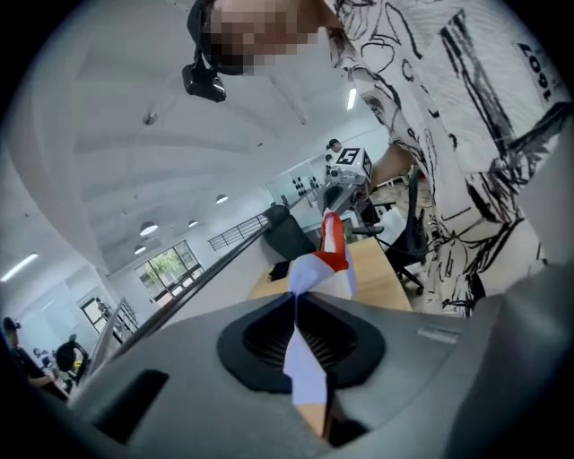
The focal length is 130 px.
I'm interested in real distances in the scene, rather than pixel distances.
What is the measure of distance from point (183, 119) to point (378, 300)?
3.864m

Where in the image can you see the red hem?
(333, 240)

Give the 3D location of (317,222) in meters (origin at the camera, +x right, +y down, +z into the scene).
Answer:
(0.314, -0.038, 1.624)

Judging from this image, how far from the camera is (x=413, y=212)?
70.4 cm

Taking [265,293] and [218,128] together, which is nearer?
[265,293]

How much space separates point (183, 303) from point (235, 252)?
0.462 metres

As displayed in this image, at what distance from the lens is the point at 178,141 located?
7.763ft

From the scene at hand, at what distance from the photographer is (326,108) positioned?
12.438 feet

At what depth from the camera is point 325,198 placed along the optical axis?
309 mm

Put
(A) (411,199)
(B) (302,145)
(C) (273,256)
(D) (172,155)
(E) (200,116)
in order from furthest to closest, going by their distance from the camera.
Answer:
(B) (302,145)
(D) (172,155)
(E) (200,116)
(C) (273,256)
(A) (411,199)

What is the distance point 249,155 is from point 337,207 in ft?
19.323

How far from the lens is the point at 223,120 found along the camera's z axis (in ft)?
8.699

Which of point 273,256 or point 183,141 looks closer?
point 273,256

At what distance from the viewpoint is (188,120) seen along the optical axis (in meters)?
2.032

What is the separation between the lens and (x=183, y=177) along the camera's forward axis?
12.656ft

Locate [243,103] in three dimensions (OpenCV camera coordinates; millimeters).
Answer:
(-1115, -2817, 2384)

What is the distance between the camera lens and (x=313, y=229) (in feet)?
5.540

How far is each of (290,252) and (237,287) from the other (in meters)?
0.524
